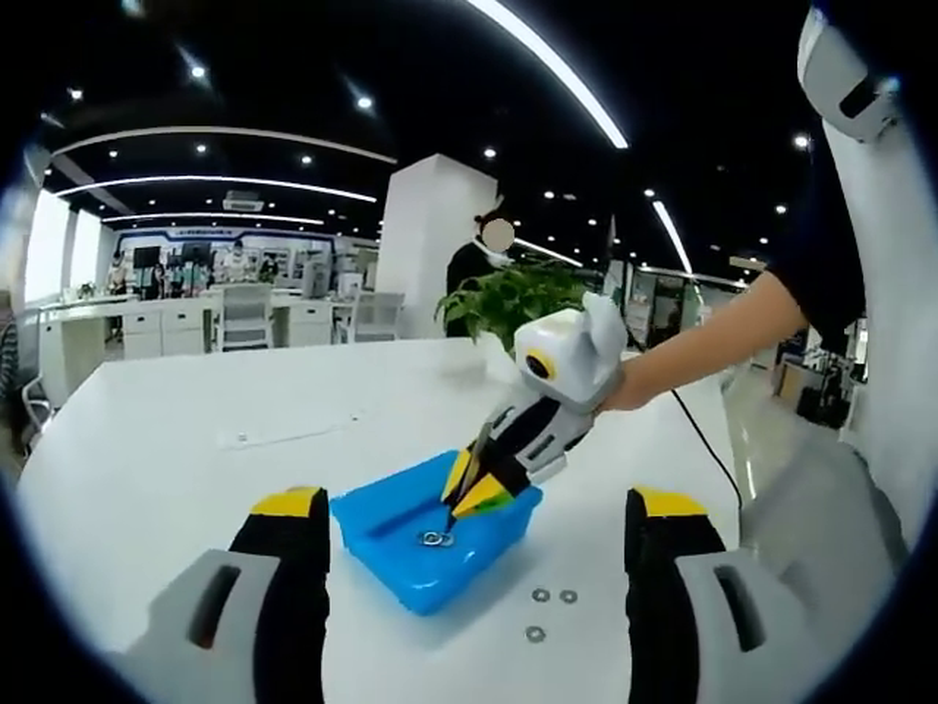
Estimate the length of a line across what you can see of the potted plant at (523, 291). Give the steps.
True size ≈ 29.7 cm
Endpoints: (474, 341), (552, 263)
Apparent size = sqrt((552 - 474)^2 + (341 - 263)^2) = 110 px
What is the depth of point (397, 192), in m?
3.530
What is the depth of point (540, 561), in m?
0.239
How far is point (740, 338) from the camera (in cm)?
20.0
